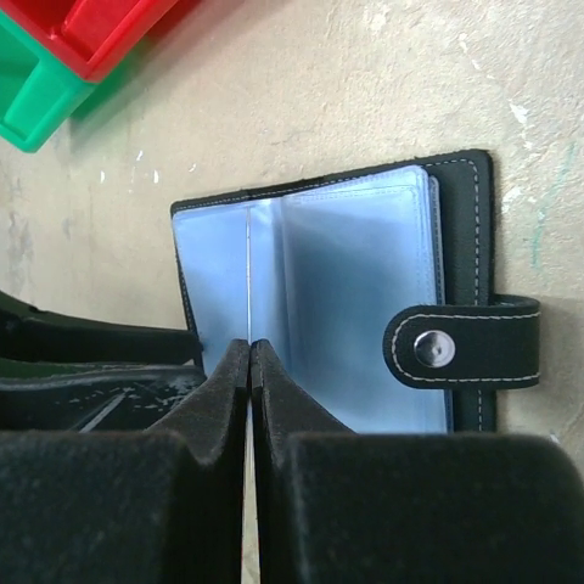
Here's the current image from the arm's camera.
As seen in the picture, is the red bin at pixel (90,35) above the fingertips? Yes.
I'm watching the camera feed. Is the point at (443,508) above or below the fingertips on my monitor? Below.
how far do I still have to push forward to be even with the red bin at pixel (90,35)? 152 millimetres.
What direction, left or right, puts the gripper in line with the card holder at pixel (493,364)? Right.
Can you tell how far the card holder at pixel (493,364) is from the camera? 118 millimetres.
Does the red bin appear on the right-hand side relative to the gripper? No.
